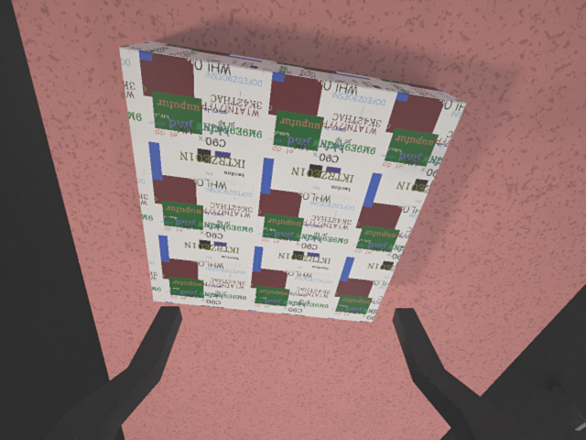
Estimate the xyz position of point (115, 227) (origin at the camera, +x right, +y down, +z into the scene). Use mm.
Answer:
(-182, 8, 321)

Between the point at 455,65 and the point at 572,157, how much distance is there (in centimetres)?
14.6

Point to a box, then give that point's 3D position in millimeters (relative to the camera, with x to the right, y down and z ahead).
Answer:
(277,178), at (-11, -31, 232)

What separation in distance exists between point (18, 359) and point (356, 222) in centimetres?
240.3

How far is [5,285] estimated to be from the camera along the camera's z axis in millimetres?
1490

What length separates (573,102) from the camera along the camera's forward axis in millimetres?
254

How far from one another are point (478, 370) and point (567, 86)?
1.293ft

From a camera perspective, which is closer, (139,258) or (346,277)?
(346,277)

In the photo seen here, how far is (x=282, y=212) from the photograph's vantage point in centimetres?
24.8

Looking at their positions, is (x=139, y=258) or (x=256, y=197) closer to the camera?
(x=256, y=197)

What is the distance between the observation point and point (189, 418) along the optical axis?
535 mm

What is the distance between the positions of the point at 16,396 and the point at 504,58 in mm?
2936

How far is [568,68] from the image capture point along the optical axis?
241mm

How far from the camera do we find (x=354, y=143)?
218mm

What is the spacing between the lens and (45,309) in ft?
5.185

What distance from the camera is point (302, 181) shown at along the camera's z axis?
9.18 inches

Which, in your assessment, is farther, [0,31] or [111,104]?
[0,31]

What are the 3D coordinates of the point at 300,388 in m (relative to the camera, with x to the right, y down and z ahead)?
(0.012, 0.261, 0.484)
